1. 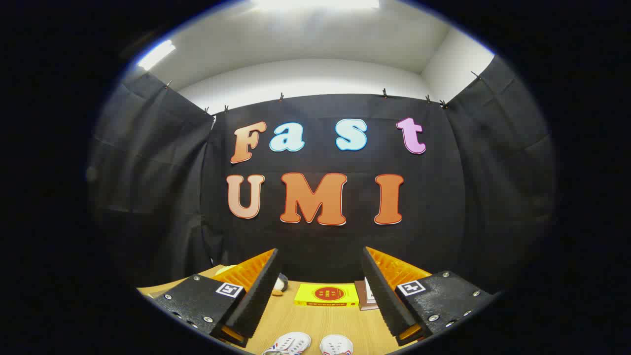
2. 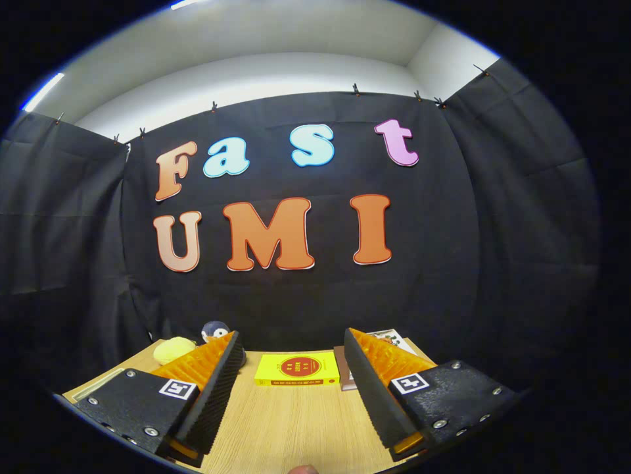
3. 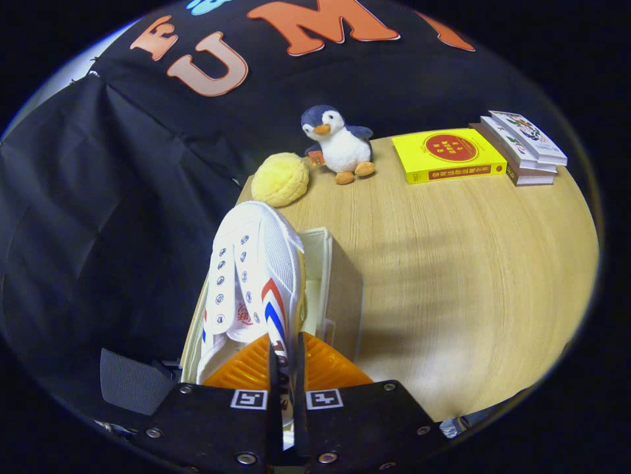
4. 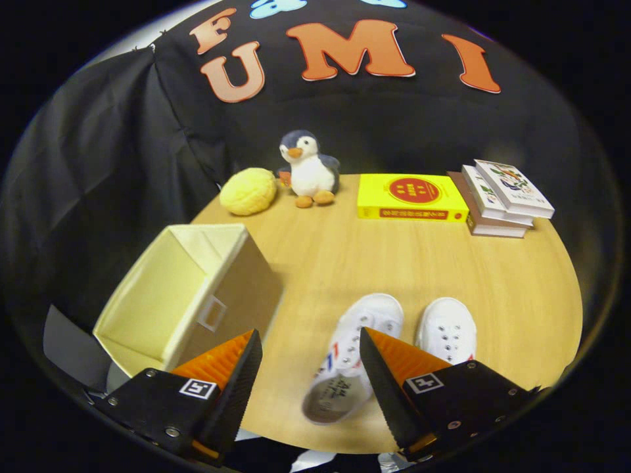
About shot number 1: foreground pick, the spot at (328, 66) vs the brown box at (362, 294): The brown box at (362, 294).
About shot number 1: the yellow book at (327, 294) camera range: 52.3 centimetres.
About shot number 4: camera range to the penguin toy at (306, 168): 52.6 centimetres.
